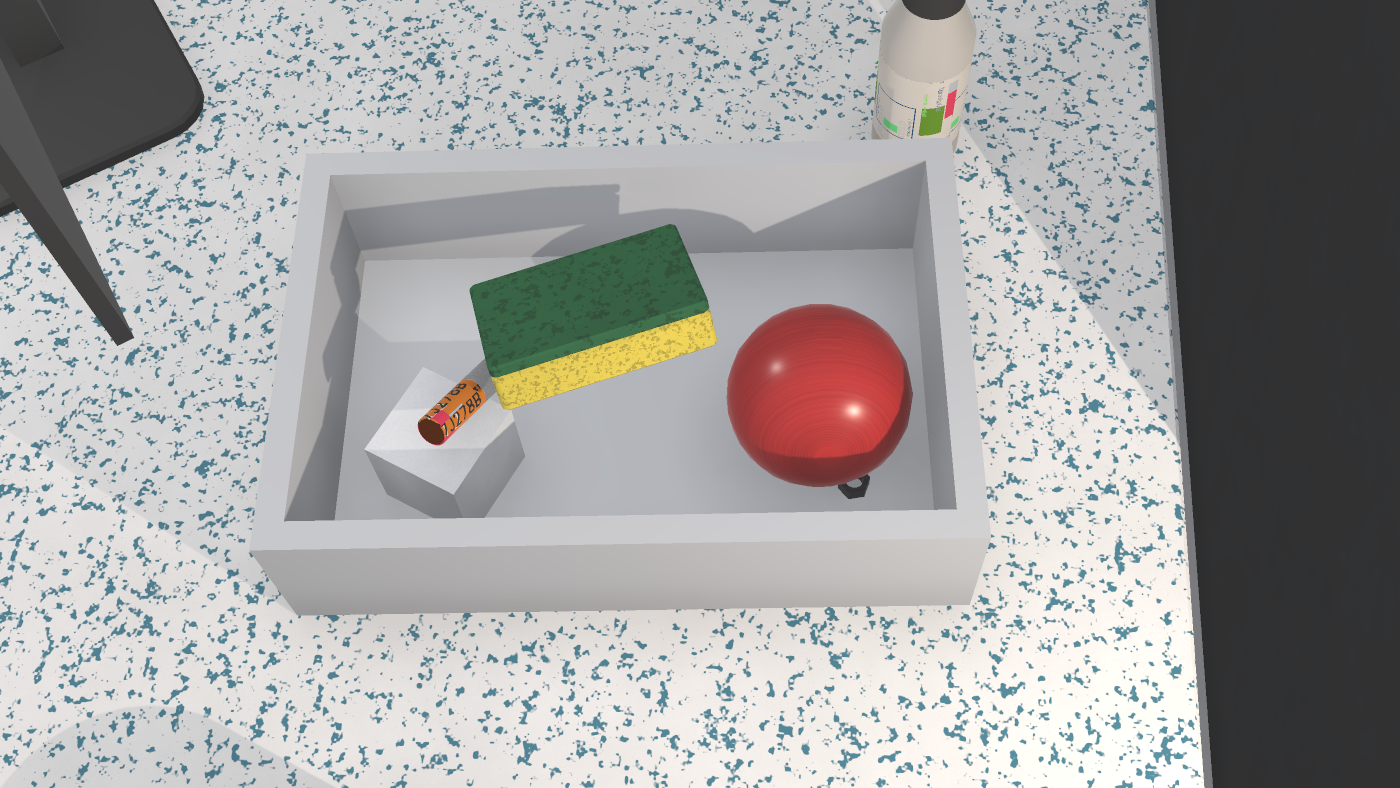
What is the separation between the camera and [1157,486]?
71.9 cm

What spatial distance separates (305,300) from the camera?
69.5 centimetres

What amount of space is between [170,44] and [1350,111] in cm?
80.8

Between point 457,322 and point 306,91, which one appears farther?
point 306,91

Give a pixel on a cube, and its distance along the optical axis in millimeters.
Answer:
[450,465], 682 millimeters

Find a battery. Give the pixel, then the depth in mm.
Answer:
(457, 406), 673 mm

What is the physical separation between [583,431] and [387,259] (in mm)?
142

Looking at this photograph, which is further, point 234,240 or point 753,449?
point 234,240

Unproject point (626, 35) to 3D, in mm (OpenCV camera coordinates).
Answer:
(-40, -196, 858)

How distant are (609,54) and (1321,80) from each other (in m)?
0.636

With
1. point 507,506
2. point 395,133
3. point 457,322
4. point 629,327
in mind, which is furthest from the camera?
point 395,133

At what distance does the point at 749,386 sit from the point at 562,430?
112mm

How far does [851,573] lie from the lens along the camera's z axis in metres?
0.662

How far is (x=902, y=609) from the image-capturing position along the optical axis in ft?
2.281

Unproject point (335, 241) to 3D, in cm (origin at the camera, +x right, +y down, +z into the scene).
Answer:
(-17.0, -7.1, 73.4)

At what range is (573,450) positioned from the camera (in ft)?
2.412

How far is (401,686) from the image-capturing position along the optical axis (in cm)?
68.7

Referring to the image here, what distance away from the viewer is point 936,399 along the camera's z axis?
27.42 inches

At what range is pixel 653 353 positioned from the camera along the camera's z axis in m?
0.670
